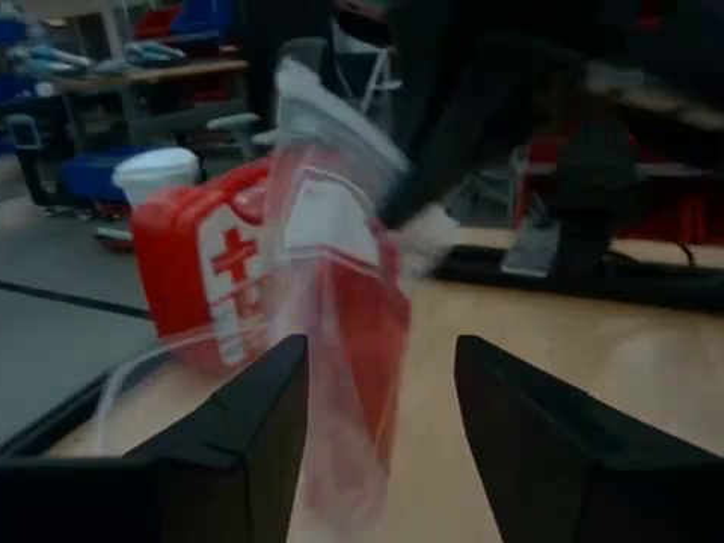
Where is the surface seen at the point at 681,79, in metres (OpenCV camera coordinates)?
(0.094, -0.057, 0.147)

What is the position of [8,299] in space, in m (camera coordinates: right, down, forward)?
(-1.923, 0.152, 2.550)

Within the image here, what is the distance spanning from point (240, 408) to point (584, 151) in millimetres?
486

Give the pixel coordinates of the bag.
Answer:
[347, 325]

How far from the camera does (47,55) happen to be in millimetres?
3659

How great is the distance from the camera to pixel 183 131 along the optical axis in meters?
3.45

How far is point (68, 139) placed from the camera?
3.52 meters

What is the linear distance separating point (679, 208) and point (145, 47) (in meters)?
3.73

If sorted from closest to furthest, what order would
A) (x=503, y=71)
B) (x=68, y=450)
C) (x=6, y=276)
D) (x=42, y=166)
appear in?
(x=503, y=71), (x=68, y=450), (x=6, y=276), (x=42, y=166)

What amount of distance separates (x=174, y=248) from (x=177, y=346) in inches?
3.80

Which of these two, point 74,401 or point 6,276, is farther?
point 6,276

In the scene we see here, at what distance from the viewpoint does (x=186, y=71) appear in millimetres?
3476

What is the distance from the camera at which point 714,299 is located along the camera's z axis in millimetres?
491

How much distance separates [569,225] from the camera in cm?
53.6

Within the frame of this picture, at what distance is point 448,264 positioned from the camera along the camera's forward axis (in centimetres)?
60.9

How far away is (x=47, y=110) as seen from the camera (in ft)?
11.25

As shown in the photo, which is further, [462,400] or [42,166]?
[42,166]

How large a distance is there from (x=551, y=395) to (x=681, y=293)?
0.52 metres
